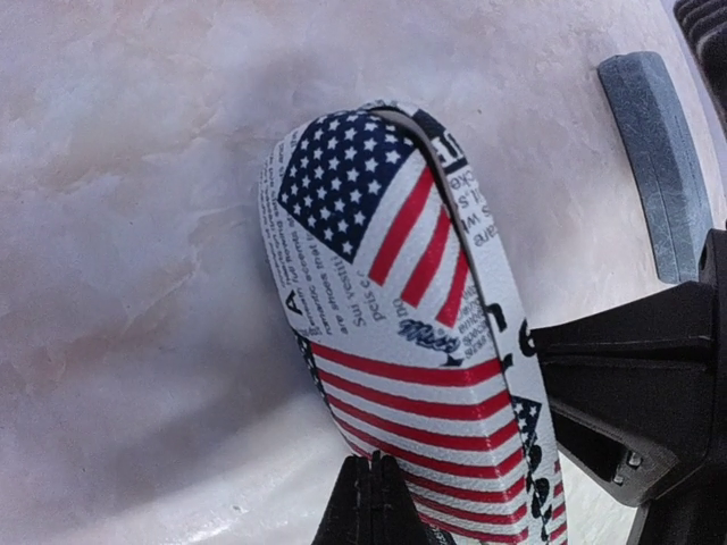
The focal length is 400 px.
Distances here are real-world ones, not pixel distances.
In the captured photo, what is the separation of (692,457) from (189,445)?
0.429ft

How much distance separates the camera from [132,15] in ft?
0.318

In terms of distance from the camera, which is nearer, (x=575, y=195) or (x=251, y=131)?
(x=251, y=131)

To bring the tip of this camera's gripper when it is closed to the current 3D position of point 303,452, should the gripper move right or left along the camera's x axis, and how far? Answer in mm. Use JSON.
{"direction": "left", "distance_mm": 21}

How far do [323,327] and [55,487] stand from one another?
99 mm

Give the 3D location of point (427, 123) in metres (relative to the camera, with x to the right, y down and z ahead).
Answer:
(0.012, -0.029, 0.073)

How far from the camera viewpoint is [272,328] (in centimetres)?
11.7

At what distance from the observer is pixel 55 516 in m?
0.082

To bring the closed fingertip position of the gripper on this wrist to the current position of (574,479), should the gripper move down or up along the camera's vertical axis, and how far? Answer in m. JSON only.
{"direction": "down", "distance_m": 0.065}

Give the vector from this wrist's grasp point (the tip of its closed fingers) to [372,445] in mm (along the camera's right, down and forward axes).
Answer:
(1, -7, 1)

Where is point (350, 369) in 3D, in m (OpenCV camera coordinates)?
(-0.003, 0.022, 0.090)

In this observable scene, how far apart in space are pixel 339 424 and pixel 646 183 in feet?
0.792

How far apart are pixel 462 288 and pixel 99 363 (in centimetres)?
9.8

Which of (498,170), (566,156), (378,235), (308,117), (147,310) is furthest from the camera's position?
(566,156)

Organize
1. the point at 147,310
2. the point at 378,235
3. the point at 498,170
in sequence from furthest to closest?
1. the point at 498,170
2. the point at 147,310
3. the point at 378,235

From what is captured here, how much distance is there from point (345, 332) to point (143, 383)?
0.063m

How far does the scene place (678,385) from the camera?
0.226 ft

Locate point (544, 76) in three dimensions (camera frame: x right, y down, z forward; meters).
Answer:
(0.096, -0.105, 0.181)

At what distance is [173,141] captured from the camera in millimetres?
105

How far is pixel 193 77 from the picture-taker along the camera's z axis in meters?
0.107

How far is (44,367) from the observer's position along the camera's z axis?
86mm

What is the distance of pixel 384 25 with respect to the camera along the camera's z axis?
0.139 meters

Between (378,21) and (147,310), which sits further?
(378,21)

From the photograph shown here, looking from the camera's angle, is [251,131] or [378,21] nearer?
[251,131]

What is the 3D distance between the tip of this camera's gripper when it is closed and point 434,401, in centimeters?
3.4

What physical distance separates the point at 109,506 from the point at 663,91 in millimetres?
350

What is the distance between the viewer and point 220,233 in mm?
111
